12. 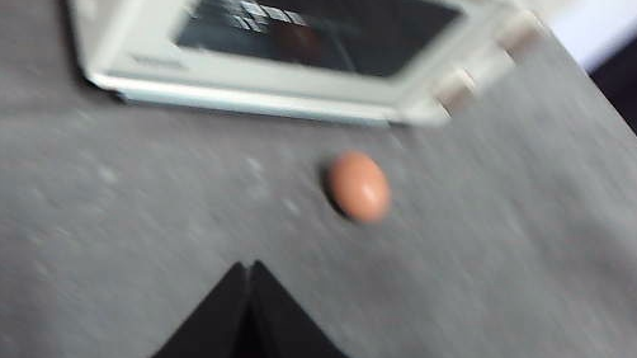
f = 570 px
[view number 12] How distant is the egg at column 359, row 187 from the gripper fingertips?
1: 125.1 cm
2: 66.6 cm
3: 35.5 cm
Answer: 3
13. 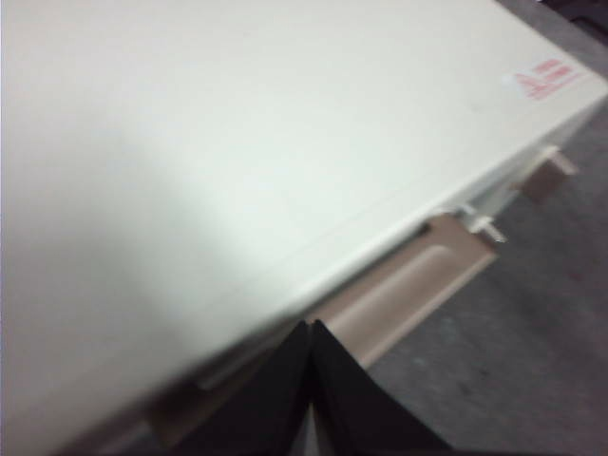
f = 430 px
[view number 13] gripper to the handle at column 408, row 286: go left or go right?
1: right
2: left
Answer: 1
